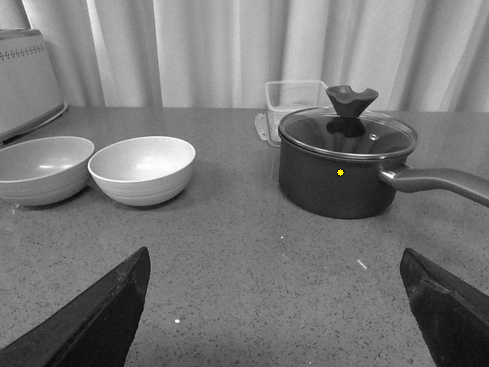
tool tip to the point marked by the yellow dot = 25.6 cm
